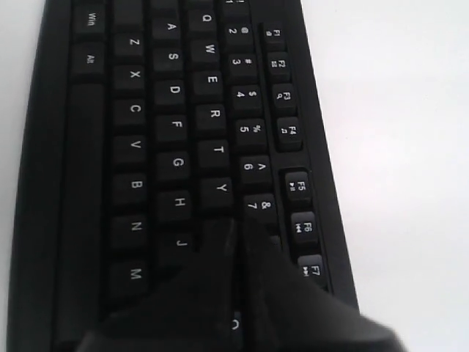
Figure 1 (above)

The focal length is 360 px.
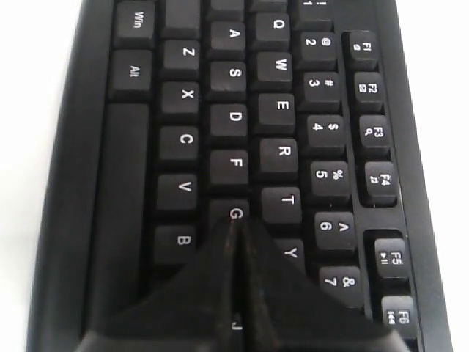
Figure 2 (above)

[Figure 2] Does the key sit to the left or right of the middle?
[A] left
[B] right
[A] left
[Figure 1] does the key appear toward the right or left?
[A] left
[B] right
[A] left
